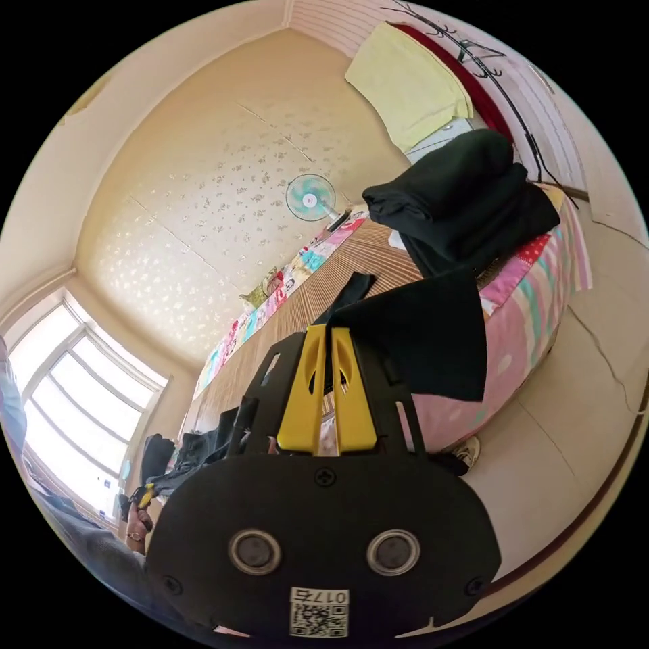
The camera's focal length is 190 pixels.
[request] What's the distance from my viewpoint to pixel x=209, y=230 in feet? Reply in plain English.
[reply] Depth: 4.9 ft.
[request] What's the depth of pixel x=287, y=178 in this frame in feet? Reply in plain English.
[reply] The depth is 4.6 ft.
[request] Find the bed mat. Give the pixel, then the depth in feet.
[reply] x=351, y=260, 2.6 ft
